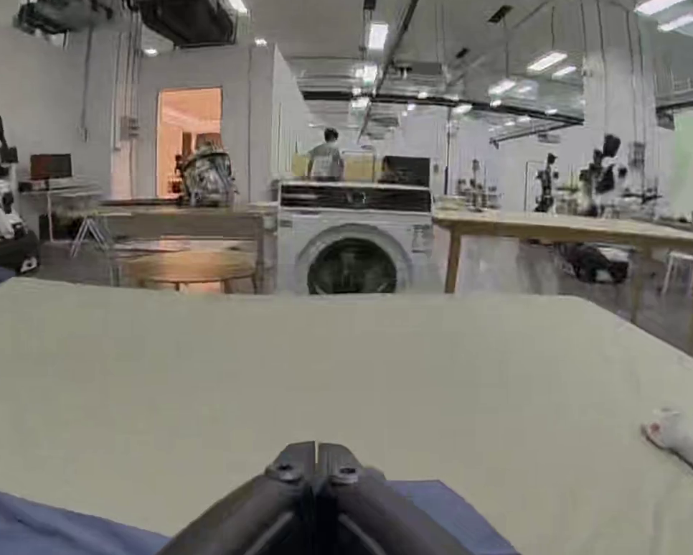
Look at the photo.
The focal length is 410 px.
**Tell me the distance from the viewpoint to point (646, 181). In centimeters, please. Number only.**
538.6

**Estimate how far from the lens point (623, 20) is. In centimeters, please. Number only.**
489.1

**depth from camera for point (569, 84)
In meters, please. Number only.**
7.056

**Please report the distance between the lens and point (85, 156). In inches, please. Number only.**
205.9

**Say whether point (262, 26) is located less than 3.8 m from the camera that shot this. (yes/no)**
No.

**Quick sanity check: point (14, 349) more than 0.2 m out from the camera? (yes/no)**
Yes.

